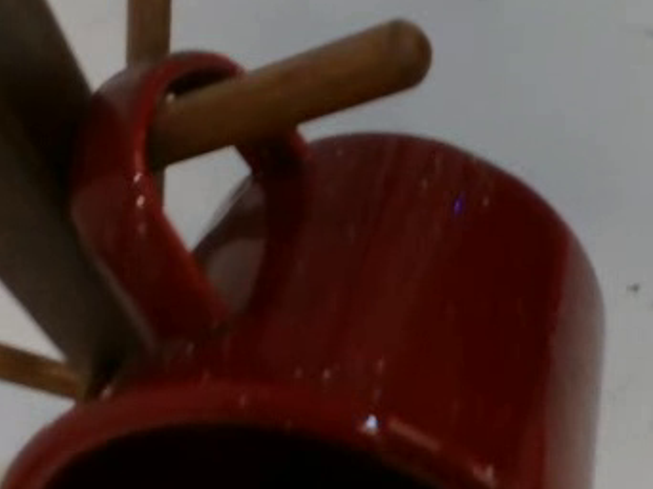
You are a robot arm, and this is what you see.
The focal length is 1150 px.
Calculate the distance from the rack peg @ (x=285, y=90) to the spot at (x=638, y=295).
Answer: 327 millimeters.
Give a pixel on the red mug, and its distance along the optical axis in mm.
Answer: (x=390, y=377), 157 millimeters
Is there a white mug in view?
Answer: No.
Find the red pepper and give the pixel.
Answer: I don't see any red pepper in this image.
